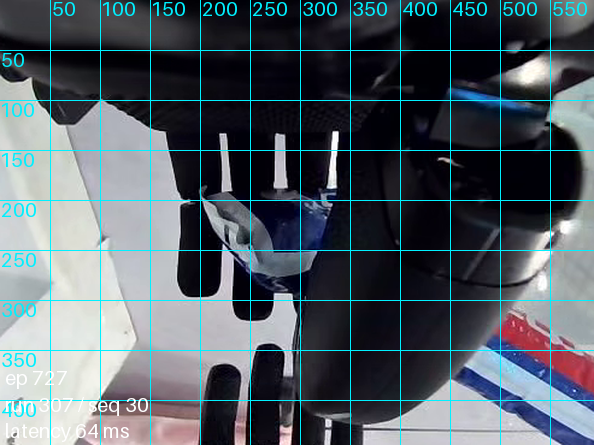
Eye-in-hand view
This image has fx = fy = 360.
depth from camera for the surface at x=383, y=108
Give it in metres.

0.057

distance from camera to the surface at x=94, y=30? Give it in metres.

0.046

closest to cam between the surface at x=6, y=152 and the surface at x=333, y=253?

surface at x=333, y=253

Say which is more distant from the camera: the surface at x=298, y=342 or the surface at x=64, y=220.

surface at x=64, y=220

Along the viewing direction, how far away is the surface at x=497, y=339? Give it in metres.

0.105

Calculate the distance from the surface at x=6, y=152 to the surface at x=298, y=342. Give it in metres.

0.399

